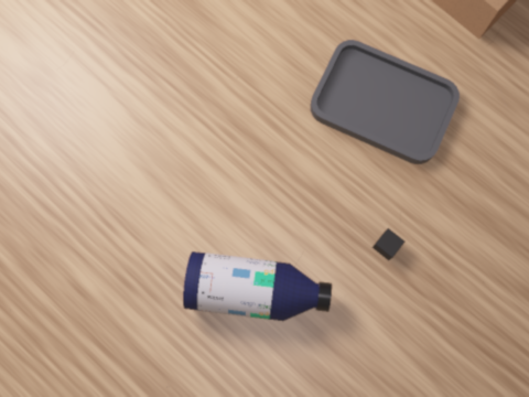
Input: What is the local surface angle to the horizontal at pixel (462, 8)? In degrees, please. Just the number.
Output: 90
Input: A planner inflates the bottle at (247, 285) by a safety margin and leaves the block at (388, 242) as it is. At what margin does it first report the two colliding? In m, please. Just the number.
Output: 0.064
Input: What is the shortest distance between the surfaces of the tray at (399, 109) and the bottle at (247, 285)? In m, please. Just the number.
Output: 0.167
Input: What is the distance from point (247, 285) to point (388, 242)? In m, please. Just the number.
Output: 0.161
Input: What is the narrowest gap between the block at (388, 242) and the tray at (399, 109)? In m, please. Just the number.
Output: 0.086
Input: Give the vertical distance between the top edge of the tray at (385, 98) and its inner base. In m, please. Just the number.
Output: 0.010
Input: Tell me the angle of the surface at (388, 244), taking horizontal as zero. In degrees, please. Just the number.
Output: 1
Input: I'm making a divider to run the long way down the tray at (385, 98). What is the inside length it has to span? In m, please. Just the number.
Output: 0.140
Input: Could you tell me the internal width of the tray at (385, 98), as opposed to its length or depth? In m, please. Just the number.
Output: 0.092
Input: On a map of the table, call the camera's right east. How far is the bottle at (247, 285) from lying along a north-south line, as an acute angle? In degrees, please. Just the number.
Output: 81
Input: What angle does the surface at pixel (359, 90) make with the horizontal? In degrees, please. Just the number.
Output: 0
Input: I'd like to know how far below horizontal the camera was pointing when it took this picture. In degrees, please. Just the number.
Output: 76
